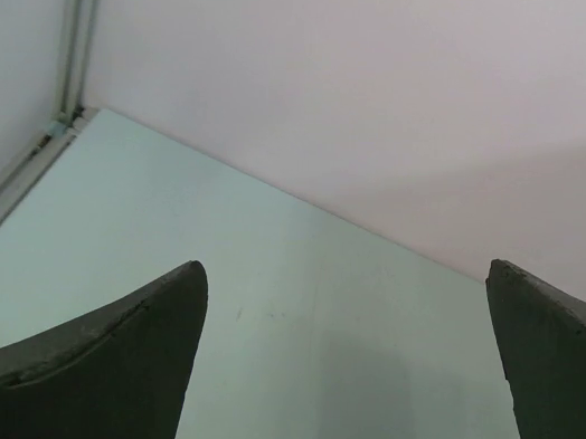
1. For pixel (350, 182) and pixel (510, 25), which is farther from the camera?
Pixel (350, 182).
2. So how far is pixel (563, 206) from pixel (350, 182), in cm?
36.9 centimeters.
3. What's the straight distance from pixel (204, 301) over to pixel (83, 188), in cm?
63.0 centimeters.
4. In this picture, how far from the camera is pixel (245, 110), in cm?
76.6 centimeters.
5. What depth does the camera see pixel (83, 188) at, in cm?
71.9 centimeters.
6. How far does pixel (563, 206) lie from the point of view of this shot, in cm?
77.5 centimeters.
